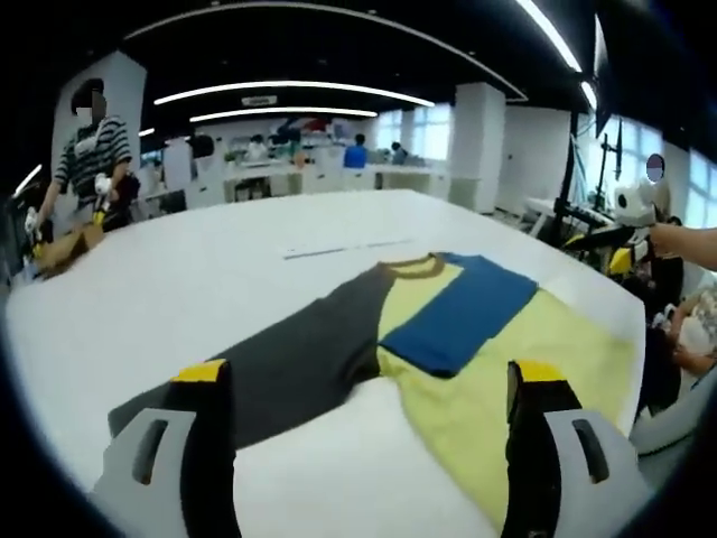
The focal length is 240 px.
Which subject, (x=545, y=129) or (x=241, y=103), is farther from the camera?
(x=241, y=103)

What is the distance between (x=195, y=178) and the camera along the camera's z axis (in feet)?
5.672

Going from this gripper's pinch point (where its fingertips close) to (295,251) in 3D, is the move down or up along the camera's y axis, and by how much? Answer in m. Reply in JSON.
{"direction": "up", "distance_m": 0.078}

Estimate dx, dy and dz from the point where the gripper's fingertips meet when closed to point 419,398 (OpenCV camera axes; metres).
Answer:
(0.049, 0.070, 0.064)

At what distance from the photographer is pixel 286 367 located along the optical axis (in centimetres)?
21.4

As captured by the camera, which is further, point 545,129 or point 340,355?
point 545,129

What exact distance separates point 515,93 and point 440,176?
108.51 inches

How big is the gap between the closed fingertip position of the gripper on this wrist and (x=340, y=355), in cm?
12.2

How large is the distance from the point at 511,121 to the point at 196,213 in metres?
5.276

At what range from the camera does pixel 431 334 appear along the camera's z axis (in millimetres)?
266

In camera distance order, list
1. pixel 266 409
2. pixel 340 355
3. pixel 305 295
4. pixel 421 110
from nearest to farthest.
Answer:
1. pixel 266 409
2. pixel 340 355
3. pixel 305 295
4. pixel 421 110

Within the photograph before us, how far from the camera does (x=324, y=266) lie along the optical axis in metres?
0.413

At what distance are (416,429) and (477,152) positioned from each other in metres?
4.426

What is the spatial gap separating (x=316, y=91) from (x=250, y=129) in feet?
5.968

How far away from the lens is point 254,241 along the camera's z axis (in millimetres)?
502

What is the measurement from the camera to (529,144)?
11.013 ft

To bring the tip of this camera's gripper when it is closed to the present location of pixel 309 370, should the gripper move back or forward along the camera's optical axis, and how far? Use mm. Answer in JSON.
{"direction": "forward", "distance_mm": 90}

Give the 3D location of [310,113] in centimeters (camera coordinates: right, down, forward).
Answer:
(-143.2, -379.1, 494.4)

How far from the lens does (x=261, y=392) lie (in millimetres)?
183

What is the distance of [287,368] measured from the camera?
0.700 feet

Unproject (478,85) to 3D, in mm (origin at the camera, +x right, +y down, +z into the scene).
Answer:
(1993, -3236, 3011)

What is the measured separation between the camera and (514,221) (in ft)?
12.356

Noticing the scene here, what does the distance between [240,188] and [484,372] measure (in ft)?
15.997

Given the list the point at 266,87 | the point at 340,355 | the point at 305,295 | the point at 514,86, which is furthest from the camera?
the point at 266,87

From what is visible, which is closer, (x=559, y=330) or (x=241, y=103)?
(x=559, y=330)

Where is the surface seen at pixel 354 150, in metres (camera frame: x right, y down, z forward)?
(-0.152, -1.282, 2.437)

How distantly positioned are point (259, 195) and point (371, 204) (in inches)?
166.27
